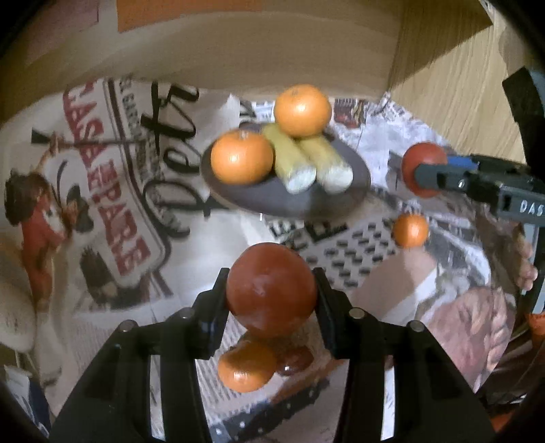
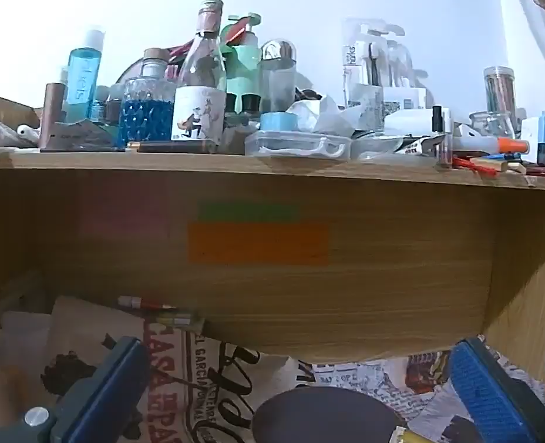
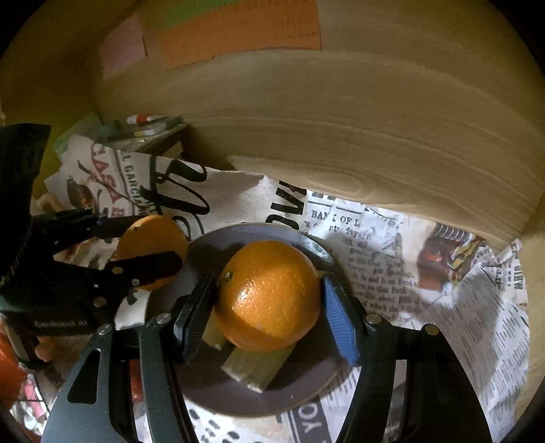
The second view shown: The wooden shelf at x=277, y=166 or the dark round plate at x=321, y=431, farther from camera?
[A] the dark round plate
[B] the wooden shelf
A

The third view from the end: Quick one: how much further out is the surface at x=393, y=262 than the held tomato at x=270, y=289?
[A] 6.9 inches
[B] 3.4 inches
B

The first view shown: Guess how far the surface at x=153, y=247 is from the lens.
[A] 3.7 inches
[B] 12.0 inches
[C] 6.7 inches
C

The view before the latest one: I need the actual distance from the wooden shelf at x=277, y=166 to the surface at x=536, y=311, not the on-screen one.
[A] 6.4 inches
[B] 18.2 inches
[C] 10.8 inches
B

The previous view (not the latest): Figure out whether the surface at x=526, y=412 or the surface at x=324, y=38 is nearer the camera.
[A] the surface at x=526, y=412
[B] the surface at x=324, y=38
A

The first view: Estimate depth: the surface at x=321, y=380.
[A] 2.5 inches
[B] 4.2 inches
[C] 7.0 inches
B

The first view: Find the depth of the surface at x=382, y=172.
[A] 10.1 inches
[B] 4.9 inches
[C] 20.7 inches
A

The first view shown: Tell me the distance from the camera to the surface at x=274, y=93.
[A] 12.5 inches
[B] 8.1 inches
A

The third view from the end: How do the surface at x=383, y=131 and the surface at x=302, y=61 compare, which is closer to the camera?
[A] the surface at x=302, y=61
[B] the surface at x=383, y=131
A

